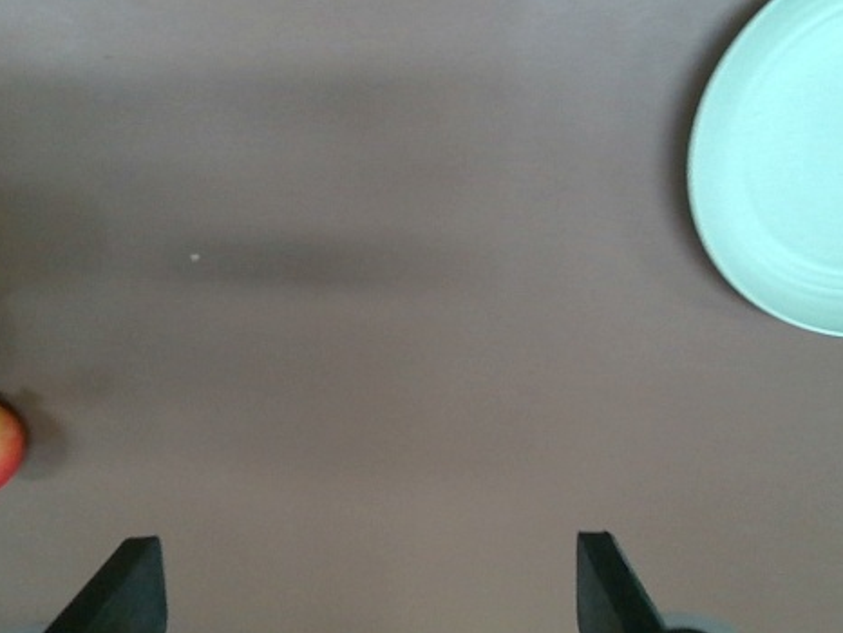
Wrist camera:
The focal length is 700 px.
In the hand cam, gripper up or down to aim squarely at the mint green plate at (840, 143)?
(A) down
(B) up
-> B
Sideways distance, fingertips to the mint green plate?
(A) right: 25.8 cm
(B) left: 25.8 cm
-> A
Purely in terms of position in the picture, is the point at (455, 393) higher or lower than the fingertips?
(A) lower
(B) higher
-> B
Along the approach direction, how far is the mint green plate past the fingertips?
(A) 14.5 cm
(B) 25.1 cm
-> B
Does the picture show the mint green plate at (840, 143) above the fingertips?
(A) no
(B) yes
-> B
